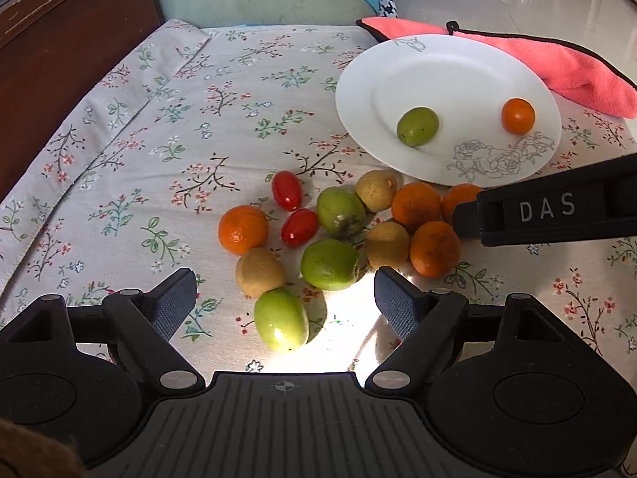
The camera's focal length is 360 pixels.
Operator: How wide is the green fruit from the gripper's point of view in cm? Reply in plain English.
Robot: The green fruit has a width of 2.7cm.
Operator: Which is closest to the camera between the dark wooden board and the green fruit? Reply in plain English.
Robot: Comparing how far the dark wooden board and the green fruit are from the camera, the nearer is the green fruit.
Operator: Distance, the green fruit at (281, 320) to the dark wooden board at (18, 55) in cm? Reply in plain English.
Robot: The dark wooden board lies at a distance from the green fruit of about 32.3cm.
